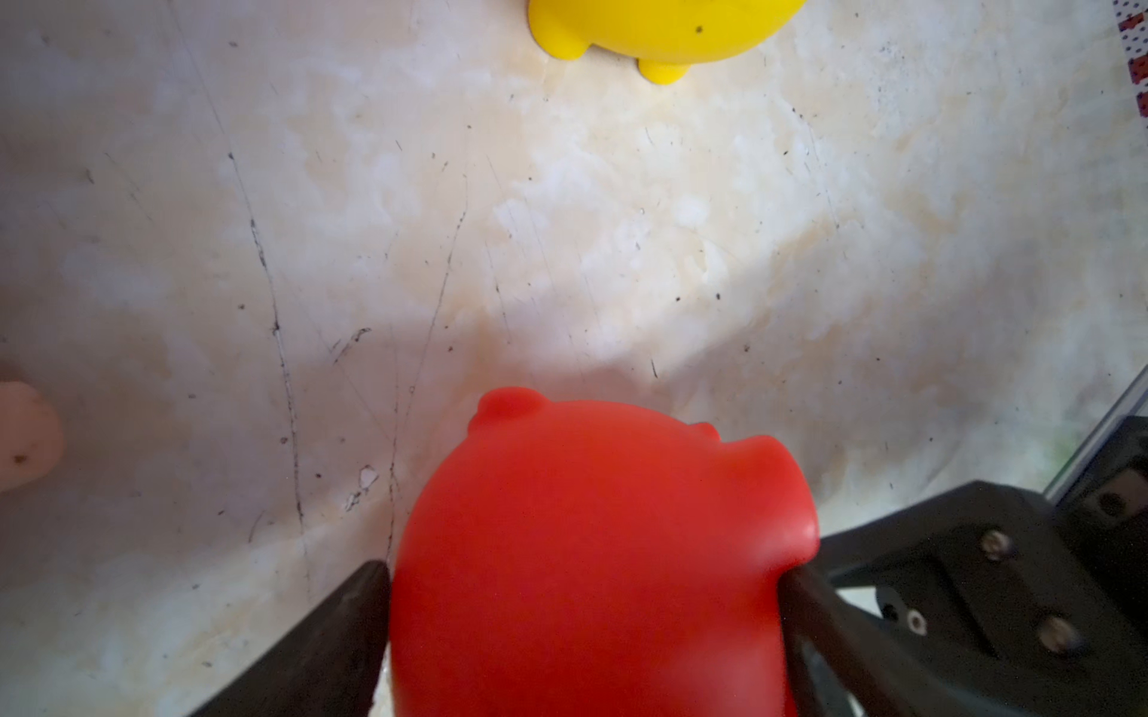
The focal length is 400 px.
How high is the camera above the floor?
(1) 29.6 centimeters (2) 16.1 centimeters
2
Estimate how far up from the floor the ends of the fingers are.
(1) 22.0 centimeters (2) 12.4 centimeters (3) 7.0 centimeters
3
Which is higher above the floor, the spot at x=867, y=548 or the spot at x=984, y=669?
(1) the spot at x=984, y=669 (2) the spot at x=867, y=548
1
